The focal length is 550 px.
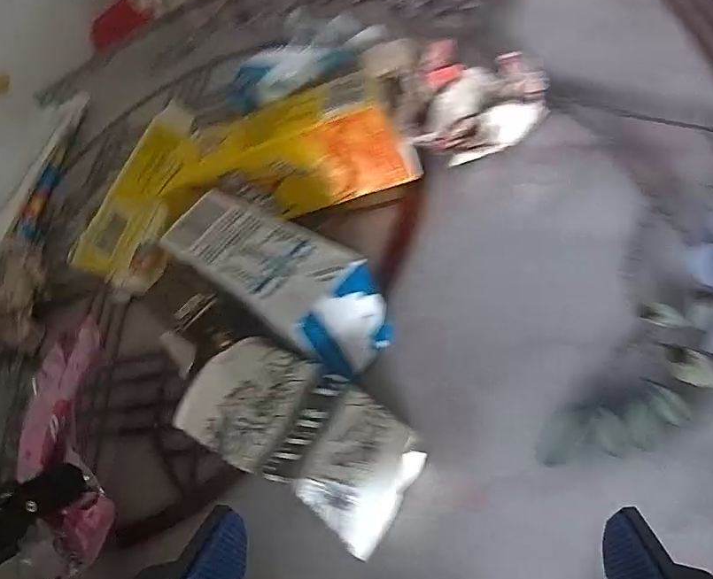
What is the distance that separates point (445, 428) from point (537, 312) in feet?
0.205

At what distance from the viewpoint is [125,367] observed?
0.308 m

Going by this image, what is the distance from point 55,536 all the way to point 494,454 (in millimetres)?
208

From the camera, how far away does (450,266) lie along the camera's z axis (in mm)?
252

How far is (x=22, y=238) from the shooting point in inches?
17.65

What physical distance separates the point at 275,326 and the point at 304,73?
14.7 cm

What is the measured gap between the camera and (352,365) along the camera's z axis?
0.228 meters

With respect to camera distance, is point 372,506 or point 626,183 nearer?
point 372,506

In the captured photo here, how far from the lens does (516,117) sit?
0.804 ft

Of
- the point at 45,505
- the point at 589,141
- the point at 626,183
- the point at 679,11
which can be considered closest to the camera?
the point at 45,505

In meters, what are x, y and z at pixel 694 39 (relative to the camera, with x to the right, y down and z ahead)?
(0.209, -0.174, 0.278)

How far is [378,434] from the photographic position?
0.565 feet

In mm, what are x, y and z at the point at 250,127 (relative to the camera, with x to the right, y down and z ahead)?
(-56, -85, 272)

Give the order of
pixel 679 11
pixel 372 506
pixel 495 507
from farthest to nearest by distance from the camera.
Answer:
pixel 679 11, pixel 495 507, pixel 372 506

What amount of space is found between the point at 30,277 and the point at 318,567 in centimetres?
29.2

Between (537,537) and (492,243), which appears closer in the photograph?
(537,537)

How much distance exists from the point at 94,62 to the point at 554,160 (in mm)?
720

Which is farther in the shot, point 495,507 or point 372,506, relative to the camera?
point 495,507

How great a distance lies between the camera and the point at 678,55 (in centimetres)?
27.4

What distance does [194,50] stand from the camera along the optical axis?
1.739 ft

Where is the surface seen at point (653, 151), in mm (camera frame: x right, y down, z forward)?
(147, -76, 243)

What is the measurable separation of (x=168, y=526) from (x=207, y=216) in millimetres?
151

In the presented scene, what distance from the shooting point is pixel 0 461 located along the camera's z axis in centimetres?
32.4
